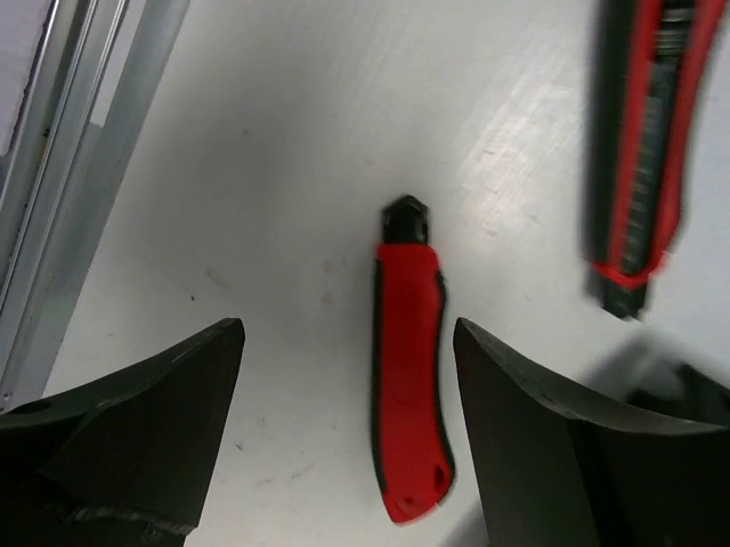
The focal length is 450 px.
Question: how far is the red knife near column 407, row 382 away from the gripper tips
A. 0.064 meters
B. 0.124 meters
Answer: A.

